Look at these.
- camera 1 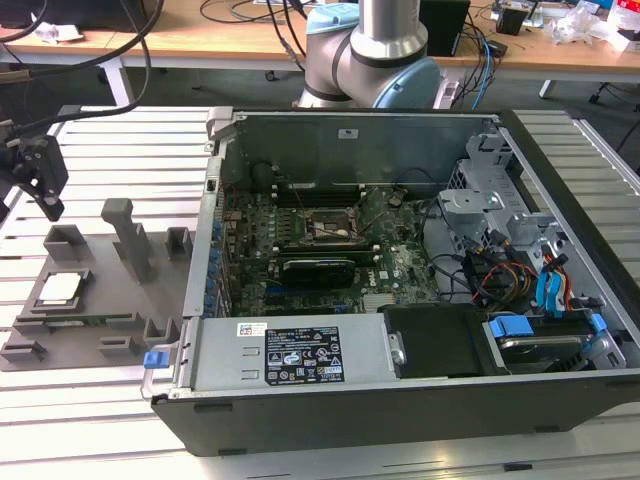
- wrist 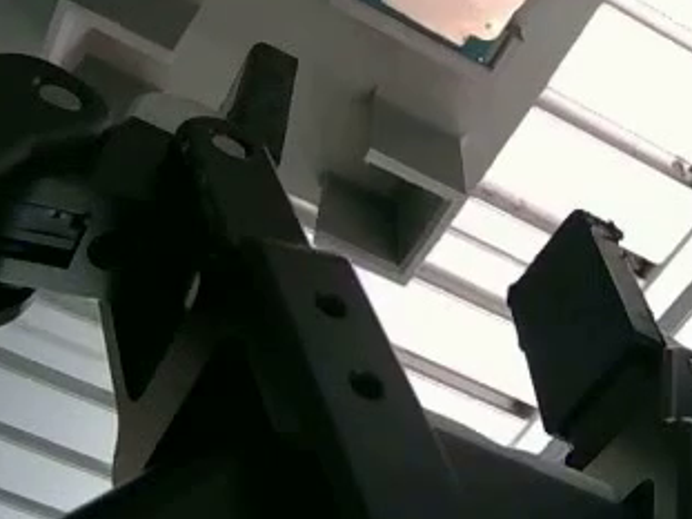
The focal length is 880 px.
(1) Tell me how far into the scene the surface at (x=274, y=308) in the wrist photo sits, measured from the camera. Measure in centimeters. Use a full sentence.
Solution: The surface at (x=274, y=308) in the wrist photo is at a depth of 8.4 cm.
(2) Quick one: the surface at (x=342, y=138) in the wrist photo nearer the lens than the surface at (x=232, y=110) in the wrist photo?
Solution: No
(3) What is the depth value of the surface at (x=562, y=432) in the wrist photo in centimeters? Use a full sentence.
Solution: In camera coordinates, the surface at (x=562, y=432) in the wrist photo has a depth of 12.8 cm.
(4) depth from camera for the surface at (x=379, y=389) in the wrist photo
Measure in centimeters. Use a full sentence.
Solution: Relative to the camera, the surface at (x=379, y=389) in the wrist photo sits at a depth of 8.1 cm.
